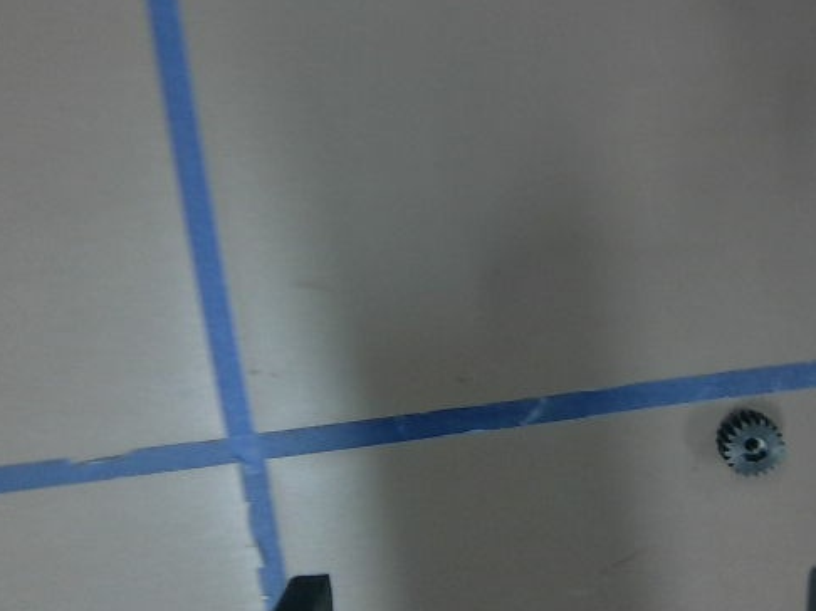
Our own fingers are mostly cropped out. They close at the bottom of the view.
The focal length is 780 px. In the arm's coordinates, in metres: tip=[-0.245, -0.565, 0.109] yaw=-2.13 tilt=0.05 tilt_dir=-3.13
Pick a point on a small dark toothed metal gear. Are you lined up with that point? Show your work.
Small dark toothed metal gear: at (748, 438)
Where the gripper would land: (533, 418)
Gap right in the image ≈ 0.077 m
Gap up in the image ≈ -0.010 m
Image right, in the arm's axes = (cos(yaw), sin(yaw)) = (cos(-2.13), sin(-2.13)) = (-0.531, -0.848)
Image up, in the arm's axes = (-sin(yaw), cos(yaw)) = (0.848, -0.531)
Move = gap right × image right + gap up × image up = 0.077 × (-0.531, -0.848) + (-0.010) × (0.848, -0.531) = (-0.049, -0.060) m
New position = tip + move = (-0.245, -0.565) + (-0.049, -0.060) = (-0.294, -0.625) m
Length of the move = √((-0.049)² + (-0.060)²) = 0.077 m
Lined up (within 0.02 m)? 0.077 ≥ 0.02, so no
